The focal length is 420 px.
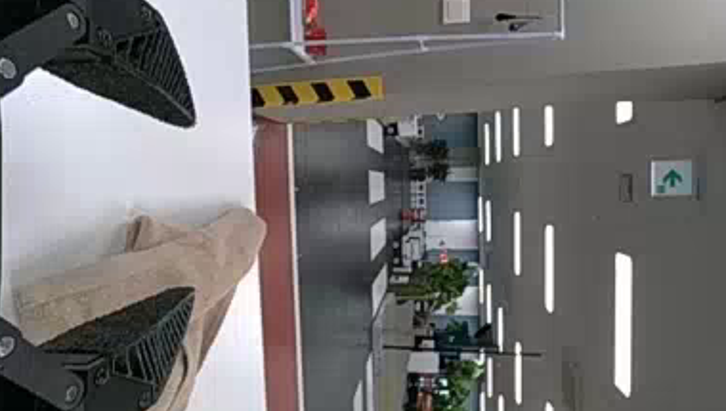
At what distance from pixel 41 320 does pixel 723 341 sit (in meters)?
3.348

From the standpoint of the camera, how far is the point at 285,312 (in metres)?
2.971

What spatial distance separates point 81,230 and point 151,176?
0.089m

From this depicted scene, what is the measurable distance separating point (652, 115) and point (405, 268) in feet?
22.540

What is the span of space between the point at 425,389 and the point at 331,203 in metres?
9.177

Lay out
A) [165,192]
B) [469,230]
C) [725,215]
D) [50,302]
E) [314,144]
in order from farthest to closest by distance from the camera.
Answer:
[469,230], [314,144], [725,215], [165,192], [50,302]

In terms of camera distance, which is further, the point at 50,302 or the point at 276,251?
the point at 276,251

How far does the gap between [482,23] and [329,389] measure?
3.548 m

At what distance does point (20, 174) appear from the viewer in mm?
244

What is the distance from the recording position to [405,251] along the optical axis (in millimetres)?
9669

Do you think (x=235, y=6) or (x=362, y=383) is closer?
(x=235, y=6)

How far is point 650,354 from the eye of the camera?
3.347 meters

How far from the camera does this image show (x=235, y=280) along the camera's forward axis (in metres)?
0.392

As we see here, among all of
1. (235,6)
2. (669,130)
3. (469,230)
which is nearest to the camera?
(235,6)

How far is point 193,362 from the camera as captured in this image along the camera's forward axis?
1.027 ft

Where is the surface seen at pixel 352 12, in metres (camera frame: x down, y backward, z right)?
(-0.952, -2.035, -0.053)

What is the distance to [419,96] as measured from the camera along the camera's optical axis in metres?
2.167

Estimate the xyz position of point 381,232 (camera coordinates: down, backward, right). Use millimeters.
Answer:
(509, -7906, 337)

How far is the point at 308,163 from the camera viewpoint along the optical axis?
360.9 centimetres

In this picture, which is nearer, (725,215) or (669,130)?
(725,215)

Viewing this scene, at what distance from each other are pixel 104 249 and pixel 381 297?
7582 mm

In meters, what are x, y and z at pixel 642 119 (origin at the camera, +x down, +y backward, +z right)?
(-0.694, -3.397, 2.256)

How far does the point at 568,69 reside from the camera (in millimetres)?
1872
